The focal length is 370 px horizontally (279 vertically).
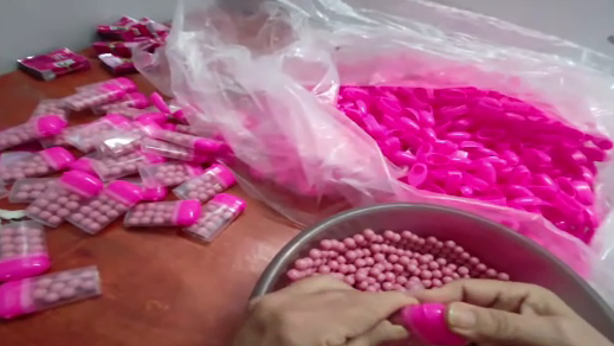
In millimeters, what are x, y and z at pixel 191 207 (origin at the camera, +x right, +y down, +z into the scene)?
(-118, 47, 390)

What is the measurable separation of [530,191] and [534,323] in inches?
11.64

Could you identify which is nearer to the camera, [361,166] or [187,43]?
[361,166]

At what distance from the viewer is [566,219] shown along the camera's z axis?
1.345 ft

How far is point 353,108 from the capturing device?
18.69 inches

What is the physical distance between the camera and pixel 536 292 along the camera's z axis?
0.664ft

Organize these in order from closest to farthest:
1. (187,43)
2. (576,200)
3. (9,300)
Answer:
(9,300) < (576,200) < (187,43)

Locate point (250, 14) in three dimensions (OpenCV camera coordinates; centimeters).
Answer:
(-7.7, -29.8, 52.2)

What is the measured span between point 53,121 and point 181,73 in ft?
0.538

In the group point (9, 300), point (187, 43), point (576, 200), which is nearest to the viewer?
point (9, 300)

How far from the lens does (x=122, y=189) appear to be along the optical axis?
0.393m

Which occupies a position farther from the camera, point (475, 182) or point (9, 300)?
point (475, 182)

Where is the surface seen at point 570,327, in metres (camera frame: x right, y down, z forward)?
(0.128, 0.099, 0.171)

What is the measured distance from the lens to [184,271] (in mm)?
363

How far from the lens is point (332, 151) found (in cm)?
39.6

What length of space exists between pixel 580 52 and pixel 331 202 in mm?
419

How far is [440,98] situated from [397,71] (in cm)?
8.5

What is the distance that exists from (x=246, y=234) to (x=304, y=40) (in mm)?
342

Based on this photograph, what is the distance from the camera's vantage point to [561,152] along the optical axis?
0.456 metres

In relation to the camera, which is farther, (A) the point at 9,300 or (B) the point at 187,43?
(B) the point at 187,43

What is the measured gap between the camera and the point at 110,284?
34.6 cm

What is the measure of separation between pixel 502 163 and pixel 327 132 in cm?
22.2

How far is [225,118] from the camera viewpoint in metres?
0.448
